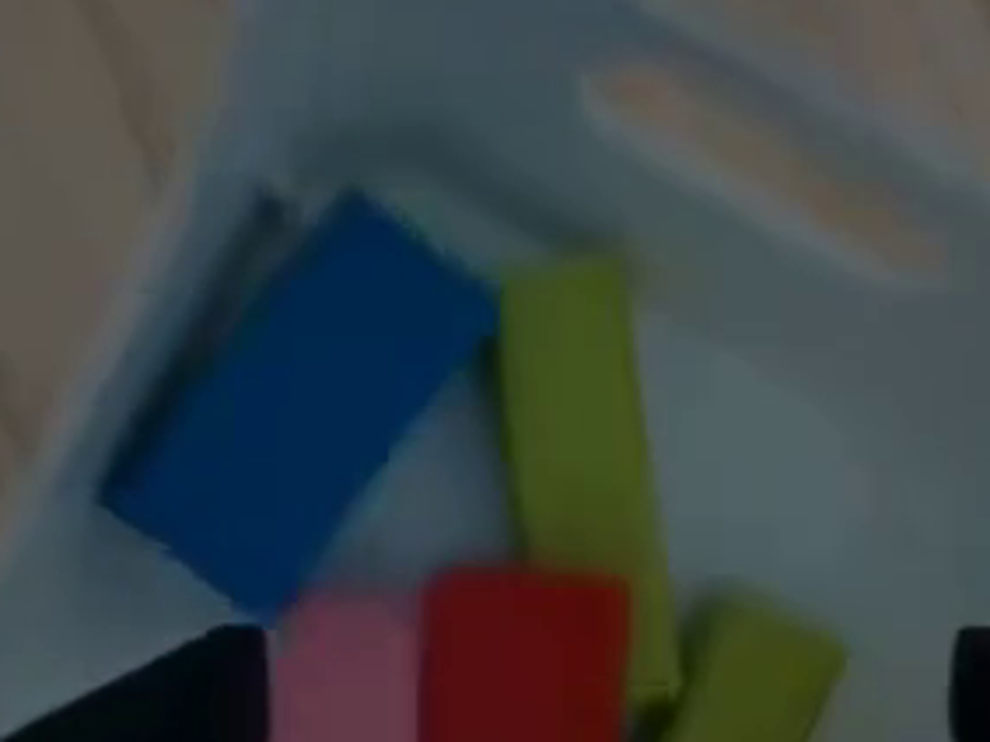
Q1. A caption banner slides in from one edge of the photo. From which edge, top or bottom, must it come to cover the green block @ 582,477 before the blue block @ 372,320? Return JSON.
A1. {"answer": "bottom"}

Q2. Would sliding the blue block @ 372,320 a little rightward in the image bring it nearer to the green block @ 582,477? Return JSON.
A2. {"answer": "yes"}

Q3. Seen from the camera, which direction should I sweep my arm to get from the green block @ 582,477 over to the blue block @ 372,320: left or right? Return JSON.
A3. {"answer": "left"}

